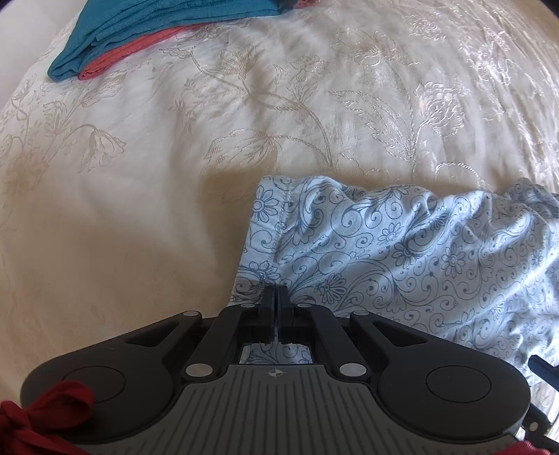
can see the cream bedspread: True
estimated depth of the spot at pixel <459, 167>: 0.163 m
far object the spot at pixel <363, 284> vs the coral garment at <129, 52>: The coral garment at <129, 52>
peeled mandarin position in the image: No peeled mandarin in this image
